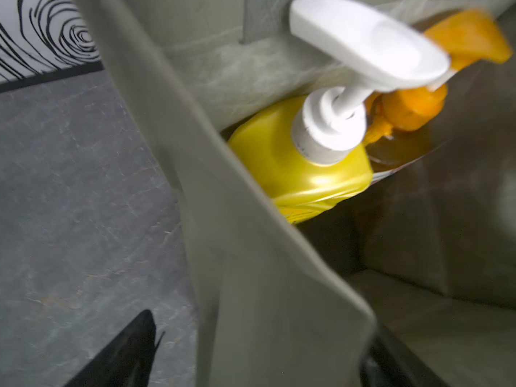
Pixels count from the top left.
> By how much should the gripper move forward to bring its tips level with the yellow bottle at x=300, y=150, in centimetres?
6.3 centimetres
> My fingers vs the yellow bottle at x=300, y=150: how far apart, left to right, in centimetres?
right by 2.6 centimetres
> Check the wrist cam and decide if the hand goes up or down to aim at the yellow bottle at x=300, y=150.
up
